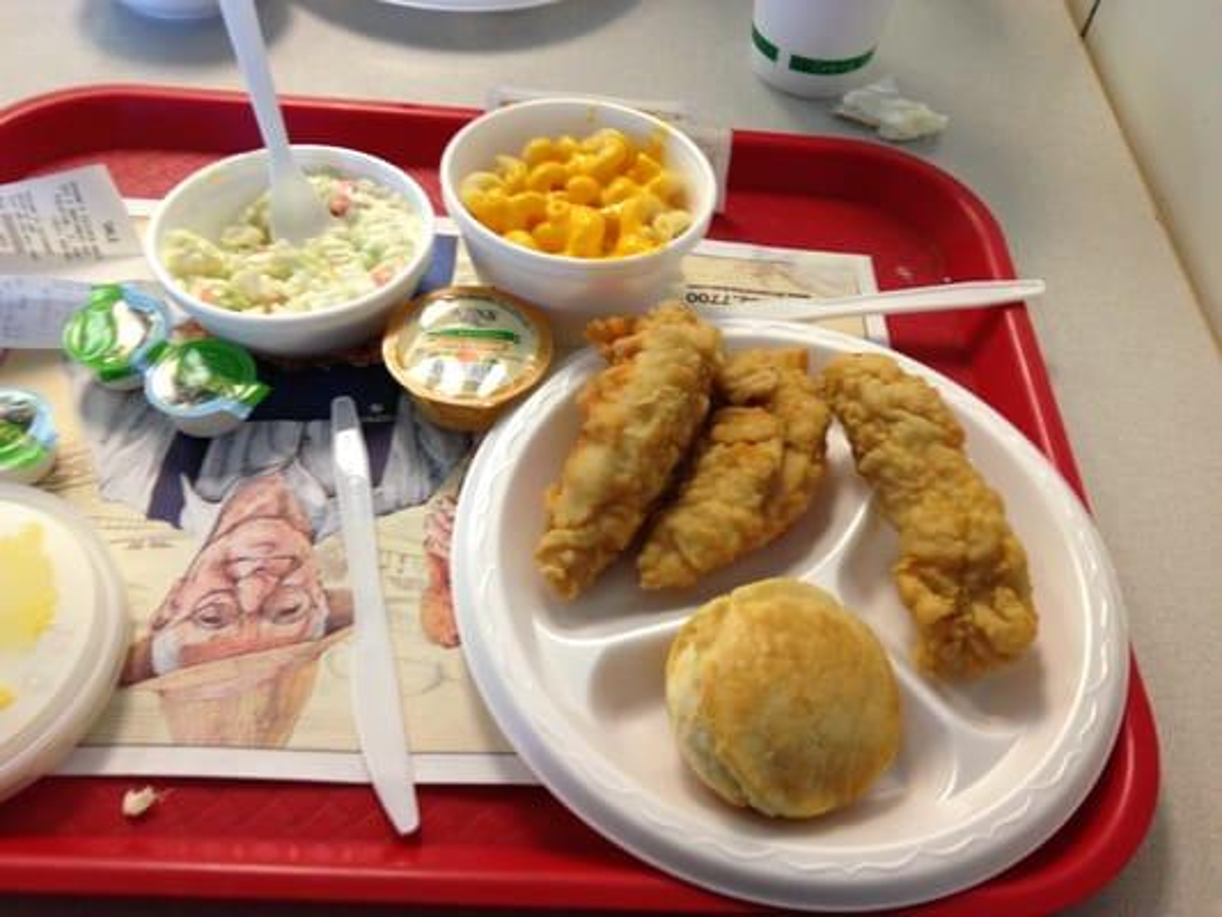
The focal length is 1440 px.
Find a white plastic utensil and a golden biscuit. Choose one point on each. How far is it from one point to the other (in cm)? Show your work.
White plastic utensil: pixel (372, 626), depth ≈ 51.4 cm
Golden biscuit: pixel (782, 700), depth ≈ 45.5 cm
Difference in the image plane ≈ 14.0 cm
Depth difference = 51.4 − 45.5 = 5.9 cm
Straight-line distance = √(difference in the image plane² + depth difference²) = √(14.0² + 5.9²) = 15.2 cm
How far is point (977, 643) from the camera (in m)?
0.493
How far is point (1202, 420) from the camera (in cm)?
61.5
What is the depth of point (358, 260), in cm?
59.0
